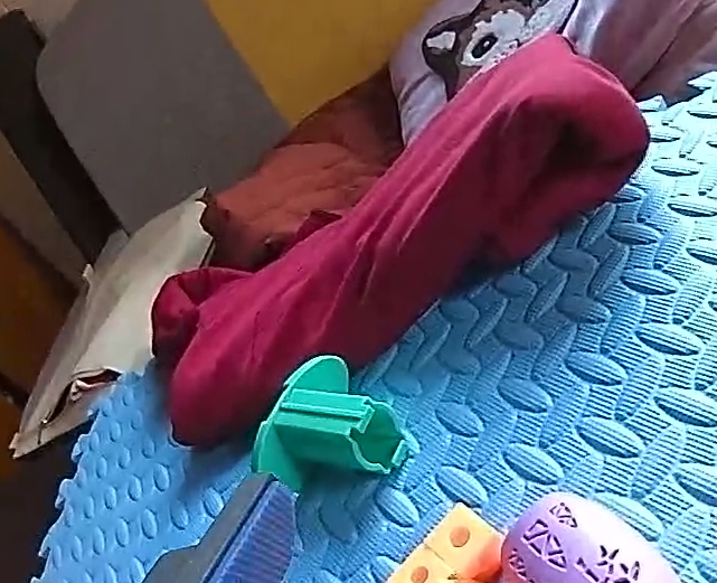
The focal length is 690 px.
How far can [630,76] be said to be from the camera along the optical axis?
47.4 cm

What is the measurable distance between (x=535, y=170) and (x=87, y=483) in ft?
1.349

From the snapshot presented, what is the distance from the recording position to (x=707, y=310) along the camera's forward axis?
24.4 centimetres

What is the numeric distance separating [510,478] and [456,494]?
2.4 cm

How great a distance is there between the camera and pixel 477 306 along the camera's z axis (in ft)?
1.108

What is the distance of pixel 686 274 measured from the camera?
263mm

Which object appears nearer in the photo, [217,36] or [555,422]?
[555,422]

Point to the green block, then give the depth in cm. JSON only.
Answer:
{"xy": [331, 424], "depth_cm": 29.0}

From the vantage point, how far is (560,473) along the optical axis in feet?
0.785

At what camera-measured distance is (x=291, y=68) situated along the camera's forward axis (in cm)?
93.5

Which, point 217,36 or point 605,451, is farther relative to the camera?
point 217,36

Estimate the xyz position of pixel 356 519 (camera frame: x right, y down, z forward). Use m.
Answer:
(-0.004, 0.100, 0.291)

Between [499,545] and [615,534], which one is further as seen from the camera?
[499,545]

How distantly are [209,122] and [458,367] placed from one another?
80.3cm

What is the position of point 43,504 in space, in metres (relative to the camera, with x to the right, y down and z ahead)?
(-0.304, 0.192, 0.576)

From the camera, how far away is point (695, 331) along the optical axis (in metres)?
0.241

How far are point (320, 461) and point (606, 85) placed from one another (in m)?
0.211

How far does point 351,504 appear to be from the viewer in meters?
0.300
